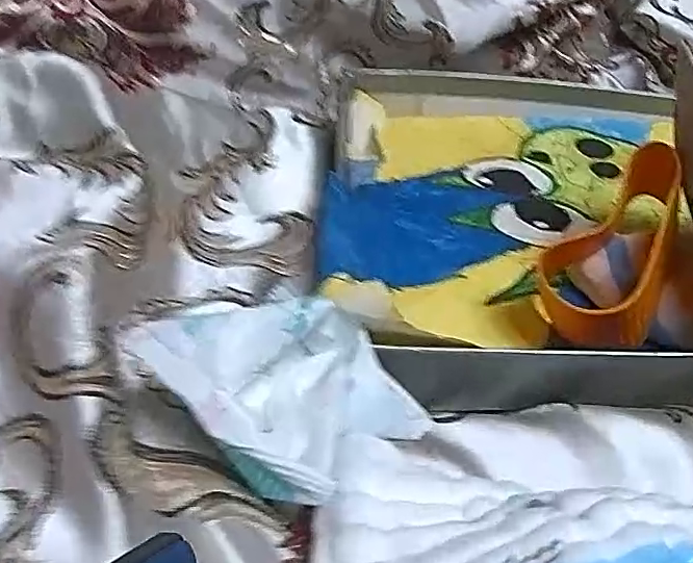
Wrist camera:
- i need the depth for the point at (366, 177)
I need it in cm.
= 41.7
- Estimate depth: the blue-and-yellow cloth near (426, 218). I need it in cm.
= 41.7
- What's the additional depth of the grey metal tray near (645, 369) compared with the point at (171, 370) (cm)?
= 6.0
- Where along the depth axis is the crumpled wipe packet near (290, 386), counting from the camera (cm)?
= 24.0
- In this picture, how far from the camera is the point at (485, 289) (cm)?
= 37.2
